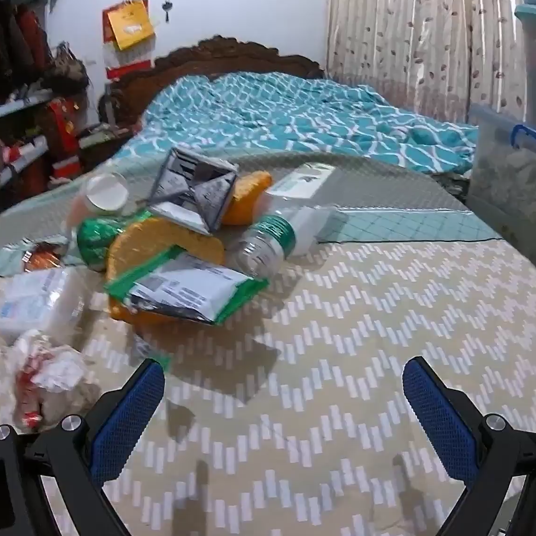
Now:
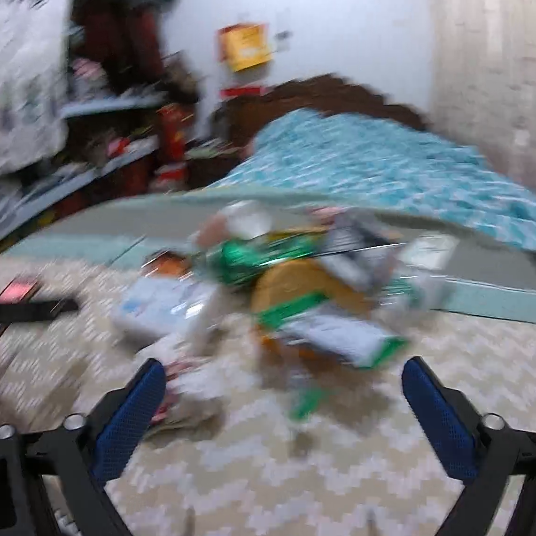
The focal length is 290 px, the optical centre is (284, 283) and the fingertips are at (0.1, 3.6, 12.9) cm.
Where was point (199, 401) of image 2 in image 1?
[63, 393]
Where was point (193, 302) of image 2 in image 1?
[53, 289]
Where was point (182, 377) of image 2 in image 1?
[43, 371]
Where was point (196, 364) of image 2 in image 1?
[53, 355]
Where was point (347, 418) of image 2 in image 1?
[228, 382]
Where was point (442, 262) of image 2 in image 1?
[322, 190]
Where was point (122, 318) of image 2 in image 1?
[1, 324]
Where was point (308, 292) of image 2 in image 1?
[163, 250]
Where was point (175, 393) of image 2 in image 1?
[41, 388]
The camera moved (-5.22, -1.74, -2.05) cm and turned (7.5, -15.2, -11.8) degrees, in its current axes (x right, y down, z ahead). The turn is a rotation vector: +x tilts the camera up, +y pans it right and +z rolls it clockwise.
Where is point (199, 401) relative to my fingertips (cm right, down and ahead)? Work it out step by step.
Match in image 1: (63, 393)
Lens distortion: too large to triangulate
Depth by eye ≈ 17.5 cm
Right of the camera ≈ -5.6 cm
Down from the camera ≈ 7.8 cm
From the fingertips = (right, down, depth) - fingertips = (-5.6, 7.8, 17.5) - (0.1, 3.6, 12.9) = (-5.7, 4.2, 4.6) cm
Between the fingers? no
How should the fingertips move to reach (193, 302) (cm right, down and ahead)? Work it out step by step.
Match in image 1: (53, 289)
Lens distortion: too large to triangulate
Depth by eye ≈ 23.3 cm
Right of the camera ≈ -7.5 cm
Down from the camera ≈ 1.6 cm
From the fingertips = (right, down, depth) - fingertips = (-7.5, 1.6, 23.3) - (0.1, 3.6, 12.9) = (-7.6, -2.0, 10.4) cm
Between the fingers? no
